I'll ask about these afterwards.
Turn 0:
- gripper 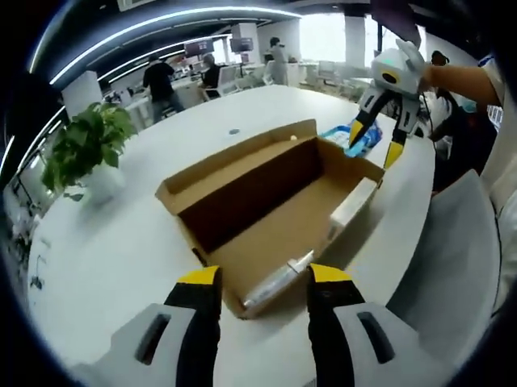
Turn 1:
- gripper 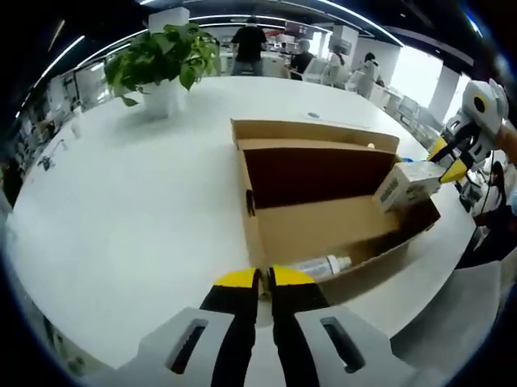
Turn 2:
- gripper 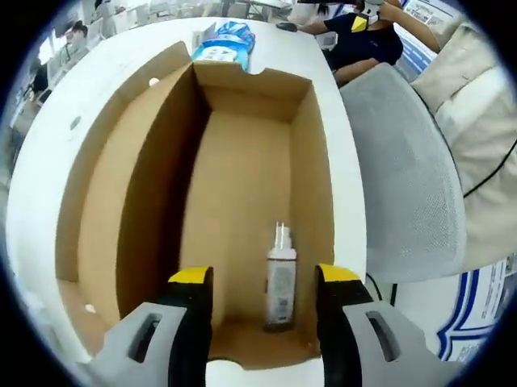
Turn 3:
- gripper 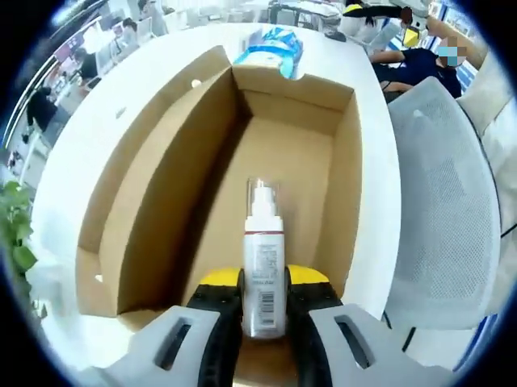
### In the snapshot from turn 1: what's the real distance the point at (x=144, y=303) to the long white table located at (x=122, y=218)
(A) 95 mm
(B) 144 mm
B

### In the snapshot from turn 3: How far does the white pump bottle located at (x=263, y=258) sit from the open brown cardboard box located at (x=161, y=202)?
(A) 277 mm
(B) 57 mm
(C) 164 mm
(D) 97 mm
D

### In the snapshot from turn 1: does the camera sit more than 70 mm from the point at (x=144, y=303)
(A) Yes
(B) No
A

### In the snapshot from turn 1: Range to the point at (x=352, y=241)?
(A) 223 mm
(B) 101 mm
A

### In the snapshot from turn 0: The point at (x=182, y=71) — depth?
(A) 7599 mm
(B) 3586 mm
B

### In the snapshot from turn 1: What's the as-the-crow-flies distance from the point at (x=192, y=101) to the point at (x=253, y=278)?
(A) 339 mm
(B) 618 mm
B

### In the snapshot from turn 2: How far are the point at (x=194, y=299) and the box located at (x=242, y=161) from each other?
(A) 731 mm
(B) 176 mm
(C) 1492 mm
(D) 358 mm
B

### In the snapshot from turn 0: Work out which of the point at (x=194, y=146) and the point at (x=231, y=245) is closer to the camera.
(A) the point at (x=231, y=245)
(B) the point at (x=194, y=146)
A

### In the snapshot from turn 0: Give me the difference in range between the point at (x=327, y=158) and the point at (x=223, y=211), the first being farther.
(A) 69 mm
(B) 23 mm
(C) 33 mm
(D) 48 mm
A

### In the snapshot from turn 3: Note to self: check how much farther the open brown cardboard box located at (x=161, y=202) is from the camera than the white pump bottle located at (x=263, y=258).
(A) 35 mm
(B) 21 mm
B

